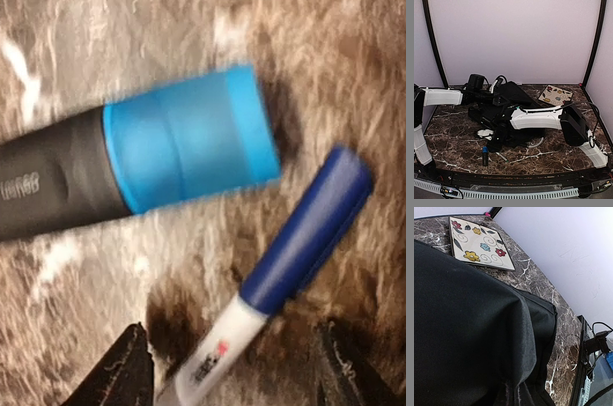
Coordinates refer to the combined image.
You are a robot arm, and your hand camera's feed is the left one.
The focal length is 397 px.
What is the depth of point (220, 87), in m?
0.078
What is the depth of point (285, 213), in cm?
9.3
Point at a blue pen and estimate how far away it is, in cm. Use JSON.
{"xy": [300, 231], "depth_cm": 8.5}
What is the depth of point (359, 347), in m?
0.095
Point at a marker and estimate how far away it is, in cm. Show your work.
Location: (91, 162)
Endpoints: (78, 113), (106, 221)
Span in pixels = √((106 - 78)² + (221 - 113)²) = 112 px
True span ≈ 2.4 cm
Distance = focal length · true span / span in pixels = 397 · 2.4 / 112 = 8.5 cm
